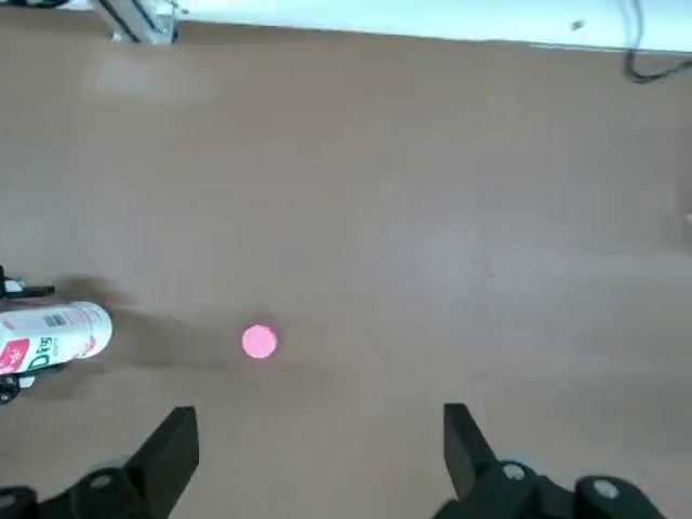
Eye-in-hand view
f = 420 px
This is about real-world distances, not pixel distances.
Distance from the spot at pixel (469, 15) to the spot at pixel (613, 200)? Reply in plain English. approx 294 millimetres
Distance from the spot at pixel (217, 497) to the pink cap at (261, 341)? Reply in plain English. approx 194 millimetres
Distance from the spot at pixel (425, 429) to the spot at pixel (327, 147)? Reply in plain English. approx 367 millimetres
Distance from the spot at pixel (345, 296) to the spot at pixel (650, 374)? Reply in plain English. approx 387 millimetres
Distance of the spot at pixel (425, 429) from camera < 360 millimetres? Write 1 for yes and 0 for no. 0
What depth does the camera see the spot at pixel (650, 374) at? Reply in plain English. The camera is 511 millimetres from the spot at pixel (650, 374).
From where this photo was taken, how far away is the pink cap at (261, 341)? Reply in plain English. It's roughly 503 millimetres from the lens.
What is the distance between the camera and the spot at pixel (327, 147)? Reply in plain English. About 523 millimetres from the camera.
